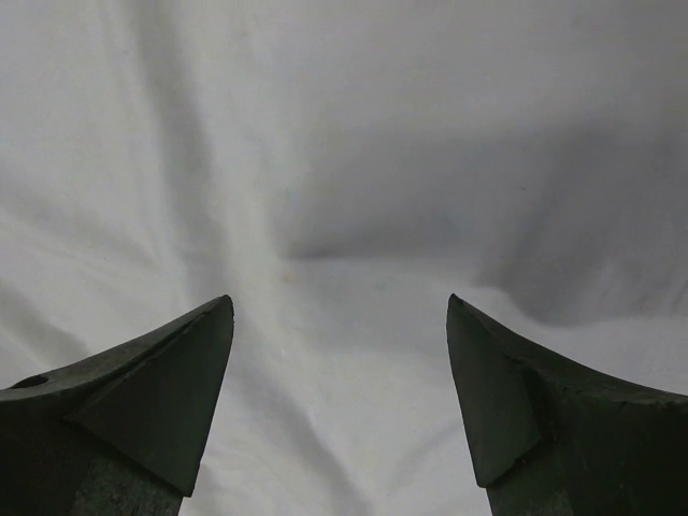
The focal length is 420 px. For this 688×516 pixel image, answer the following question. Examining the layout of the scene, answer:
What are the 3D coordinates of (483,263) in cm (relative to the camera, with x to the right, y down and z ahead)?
(4.9, 0.3, 15.8)

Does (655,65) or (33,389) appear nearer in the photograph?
(33,389)

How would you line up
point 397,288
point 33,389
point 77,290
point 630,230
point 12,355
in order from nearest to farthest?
point 33,389
point 630,230
point 397,288
point 77,290
point 12,355

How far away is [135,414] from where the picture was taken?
0.275 feet

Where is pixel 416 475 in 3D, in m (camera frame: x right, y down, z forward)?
(0.033, 0.115, 0.220)

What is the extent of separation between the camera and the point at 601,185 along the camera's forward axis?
0.137m

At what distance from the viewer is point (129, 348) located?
96 millimetres

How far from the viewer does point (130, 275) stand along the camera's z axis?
0.632 feet

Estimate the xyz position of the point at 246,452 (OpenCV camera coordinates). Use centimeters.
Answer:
(-6.0, 11.1, 23.8)

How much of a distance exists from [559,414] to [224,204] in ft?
0.453

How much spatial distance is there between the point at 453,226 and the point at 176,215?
0.363 ft

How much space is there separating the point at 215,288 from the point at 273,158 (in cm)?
6.8

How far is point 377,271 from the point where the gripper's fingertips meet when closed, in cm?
2.7

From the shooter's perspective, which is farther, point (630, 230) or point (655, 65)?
point (630, 230)

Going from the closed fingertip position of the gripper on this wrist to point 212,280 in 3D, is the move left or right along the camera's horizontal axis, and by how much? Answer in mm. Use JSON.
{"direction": "left", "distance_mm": 56}

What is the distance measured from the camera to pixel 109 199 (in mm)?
176

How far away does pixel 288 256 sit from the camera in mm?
172

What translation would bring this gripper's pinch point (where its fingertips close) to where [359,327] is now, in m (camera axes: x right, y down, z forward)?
(0.008, 0.012, 0.033)

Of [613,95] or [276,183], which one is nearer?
[613,95]

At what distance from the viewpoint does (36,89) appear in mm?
159

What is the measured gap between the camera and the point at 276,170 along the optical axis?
0.511 feet

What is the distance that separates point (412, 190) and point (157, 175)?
10.0 cm

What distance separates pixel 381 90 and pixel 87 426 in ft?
0.388

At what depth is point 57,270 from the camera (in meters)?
0.200

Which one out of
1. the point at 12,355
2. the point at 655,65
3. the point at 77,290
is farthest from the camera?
the point at 12,355

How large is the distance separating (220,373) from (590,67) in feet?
0.481

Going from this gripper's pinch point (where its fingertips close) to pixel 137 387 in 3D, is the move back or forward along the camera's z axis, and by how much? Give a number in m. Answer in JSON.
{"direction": "back", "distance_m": 0.065}
